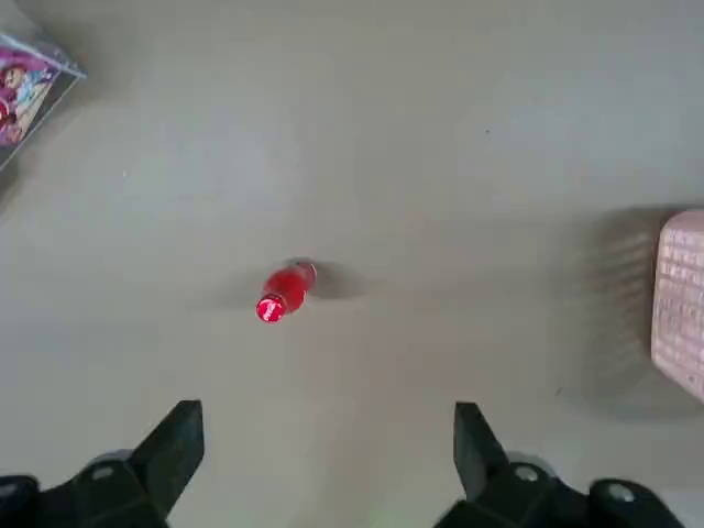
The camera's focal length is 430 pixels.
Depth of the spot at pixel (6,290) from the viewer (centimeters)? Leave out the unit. 64.9
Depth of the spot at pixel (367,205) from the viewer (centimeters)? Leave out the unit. 60.7
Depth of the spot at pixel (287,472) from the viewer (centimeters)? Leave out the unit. 69.1
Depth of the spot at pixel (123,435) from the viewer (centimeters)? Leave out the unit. 68.8
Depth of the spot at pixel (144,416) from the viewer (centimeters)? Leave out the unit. 68.0
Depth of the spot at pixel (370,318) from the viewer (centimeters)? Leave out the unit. 63.7
